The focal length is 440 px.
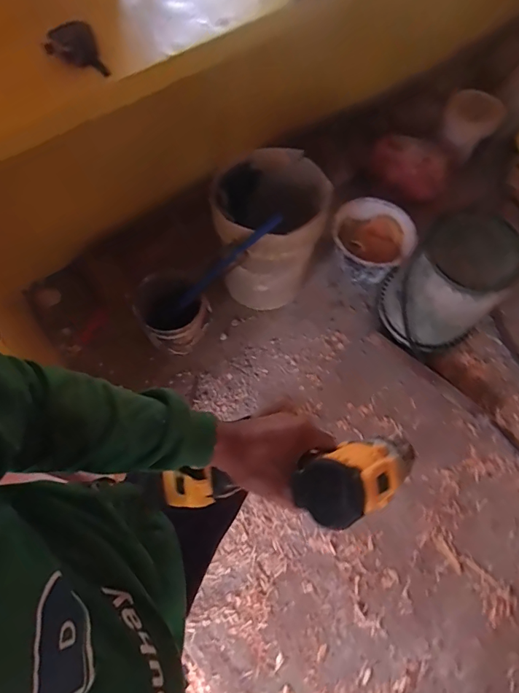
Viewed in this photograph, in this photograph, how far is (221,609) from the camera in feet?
3.617

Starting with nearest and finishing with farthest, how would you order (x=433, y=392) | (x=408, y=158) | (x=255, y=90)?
1. (x=255, y=90)
2. (x=433, y=392)
3. (x=408, y=158)

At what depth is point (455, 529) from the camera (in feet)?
3.932

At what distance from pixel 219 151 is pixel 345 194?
0.587 metres

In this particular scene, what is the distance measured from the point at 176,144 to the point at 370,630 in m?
1.307

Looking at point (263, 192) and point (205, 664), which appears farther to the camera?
point (263, 192)

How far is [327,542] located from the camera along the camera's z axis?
45.70 inches

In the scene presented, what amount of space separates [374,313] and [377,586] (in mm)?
789

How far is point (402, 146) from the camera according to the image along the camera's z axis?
1.493 metres

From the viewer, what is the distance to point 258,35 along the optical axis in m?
0.975

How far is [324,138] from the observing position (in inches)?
76.55

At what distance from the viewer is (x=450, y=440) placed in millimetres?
1267

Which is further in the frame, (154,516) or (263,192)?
(263,192)

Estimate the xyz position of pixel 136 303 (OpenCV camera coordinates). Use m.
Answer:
(-0.350, -0.124, 1.241)

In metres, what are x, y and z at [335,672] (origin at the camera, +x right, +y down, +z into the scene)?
(0.184, 0.788, 1.052)

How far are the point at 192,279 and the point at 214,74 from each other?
489 mm

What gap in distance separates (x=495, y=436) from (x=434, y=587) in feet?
1.545

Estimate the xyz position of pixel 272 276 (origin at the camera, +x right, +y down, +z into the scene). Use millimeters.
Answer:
(38, -205, 1283)

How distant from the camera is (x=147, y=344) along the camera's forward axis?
123.4cm

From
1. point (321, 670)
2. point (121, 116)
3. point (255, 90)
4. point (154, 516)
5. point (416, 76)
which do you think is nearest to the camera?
point (154, 516)

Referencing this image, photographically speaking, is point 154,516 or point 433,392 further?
point 433,392

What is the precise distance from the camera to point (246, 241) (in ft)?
3.658

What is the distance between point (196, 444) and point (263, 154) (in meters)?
1.030
